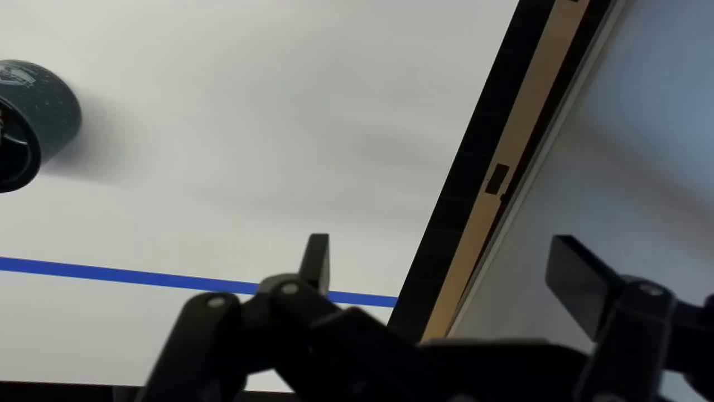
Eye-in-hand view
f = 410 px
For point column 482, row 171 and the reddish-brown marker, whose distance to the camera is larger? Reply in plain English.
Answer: I can't see the reddish-brown marker here.
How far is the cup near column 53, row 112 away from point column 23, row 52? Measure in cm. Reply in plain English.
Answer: As the crow flies, the cup near column 53, row 112 to point column 23, row 52 is 7.4 centimeters.
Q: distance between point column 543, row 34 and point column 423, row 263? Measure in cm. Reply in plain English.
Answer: The real-world distance between point column 543, row 34 and point column 423, row 263 is approximately 103.3 centimeters.
